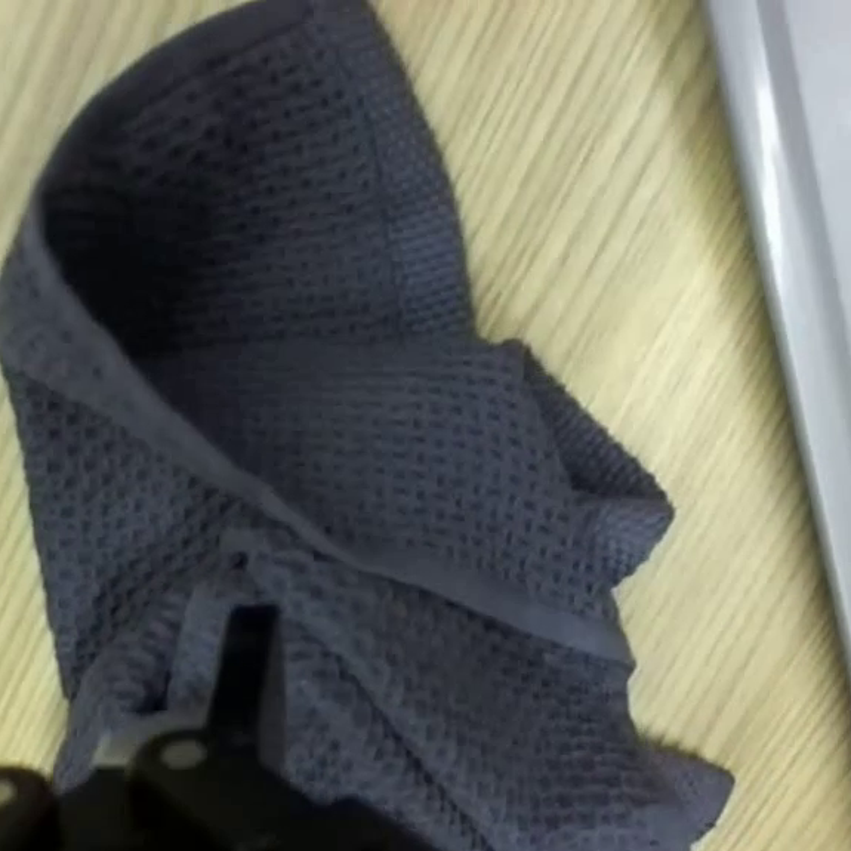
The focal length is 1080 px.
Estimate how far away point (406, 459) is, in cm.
22.8
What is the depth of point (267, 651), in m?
0.142
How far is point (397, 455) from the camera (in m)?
0.228
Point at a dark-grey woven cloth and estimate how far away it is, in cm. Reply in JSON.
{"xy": [311, 456], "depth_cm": 22.7}
